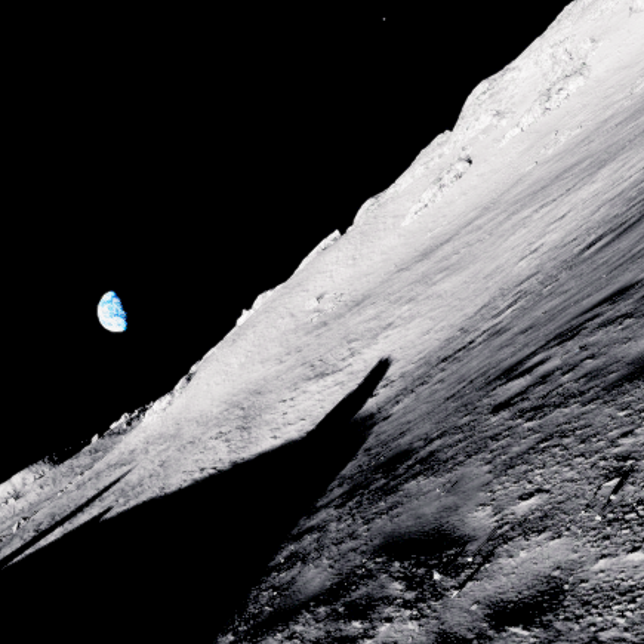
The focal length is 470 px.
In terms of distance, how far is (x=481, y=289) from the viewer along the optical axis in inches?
1184

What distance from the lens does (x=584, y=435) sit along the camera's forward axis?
3831mm

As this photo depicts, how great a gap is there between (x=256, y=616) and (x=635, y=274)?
763cm

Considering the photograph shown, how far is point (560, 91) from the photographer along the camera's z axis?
65.4 meters

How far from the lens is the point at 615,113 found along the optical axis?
169 ft

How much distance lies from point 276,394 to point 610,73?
5242cm

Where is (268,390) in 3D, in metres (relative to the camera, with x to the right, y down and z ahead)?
(-5.92, 7.54, 50.82)

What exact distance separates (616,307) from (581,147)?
4936 cm

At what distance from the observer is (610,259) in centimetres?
1205

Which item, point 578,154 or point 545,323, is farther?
point 578,154

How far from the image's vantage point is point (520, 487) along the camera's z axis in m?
3.70

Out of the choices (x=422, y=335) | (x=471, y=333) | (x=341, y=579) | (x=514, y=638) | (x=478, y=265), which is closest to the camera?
(x=514, y=638)

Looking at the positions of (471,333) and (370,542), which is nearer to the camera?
(370,542)

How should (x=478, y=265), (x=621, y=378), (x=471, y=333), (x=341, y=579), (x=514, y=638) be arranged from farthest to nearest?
(x=478, y=265) → (x=471, y=333) → (x=621, y=378) → (x=341, y=579) → (x=514, y=638)

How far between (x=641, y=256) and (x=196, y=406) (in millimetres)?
70197

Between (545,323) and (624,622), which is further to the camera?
(545,323)

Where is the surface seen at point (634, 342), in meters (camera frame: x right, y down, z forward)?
(3.12, 0.24, 5.20)

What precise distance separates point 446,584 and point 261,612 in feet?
8.79

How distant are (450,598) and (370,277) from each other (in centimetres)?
6609

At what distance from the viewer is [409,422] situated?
11685mm

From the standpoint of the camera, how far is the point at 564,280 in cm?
1462

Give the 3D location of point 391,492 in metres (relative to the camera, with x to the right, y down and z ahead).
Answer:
(0.88, 2.21, 6.07)

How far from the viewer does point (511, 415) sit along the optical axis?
227 inches
